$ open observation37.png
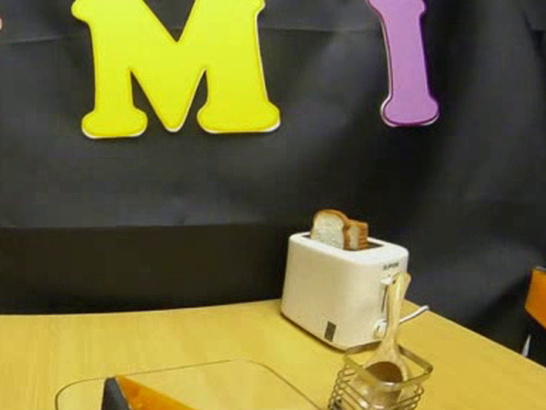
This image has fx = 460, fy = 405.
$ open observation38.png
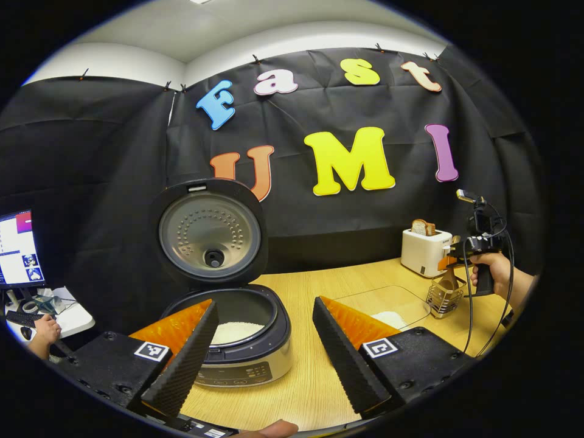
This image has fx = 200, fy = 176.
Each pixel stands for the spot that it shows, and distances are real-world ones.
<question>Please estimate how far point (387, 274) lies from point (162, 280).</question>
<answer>994 millimeters.</answer>
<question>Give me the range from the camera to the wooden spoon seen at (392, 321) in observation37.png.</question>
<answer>447 millimeters.</answer>
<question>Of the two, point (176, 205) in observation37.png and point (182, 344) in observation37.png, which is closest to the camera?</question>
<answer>Point (182, 344) in observation37.png.</answer>
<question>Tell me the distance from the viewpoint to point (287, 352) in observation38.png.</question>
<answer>203 millimeters.</answer>
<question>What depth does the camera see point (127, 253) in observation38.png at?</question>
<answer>606 millimeters.</answer>
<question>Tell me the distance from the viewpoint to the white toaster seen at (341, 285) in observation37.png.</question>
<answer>625 millimeters.</answer>
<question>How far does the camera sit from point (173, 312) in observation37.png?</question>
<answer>748 millimeters.</answer>
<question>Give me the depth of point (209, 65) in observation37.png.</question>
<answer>718 millimeters.</answer>
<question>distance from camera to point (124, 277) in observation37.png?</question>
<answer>734 millimeters.</answer>
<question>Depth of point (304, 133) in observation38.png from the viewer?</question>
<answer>728 millimeters.</answer>
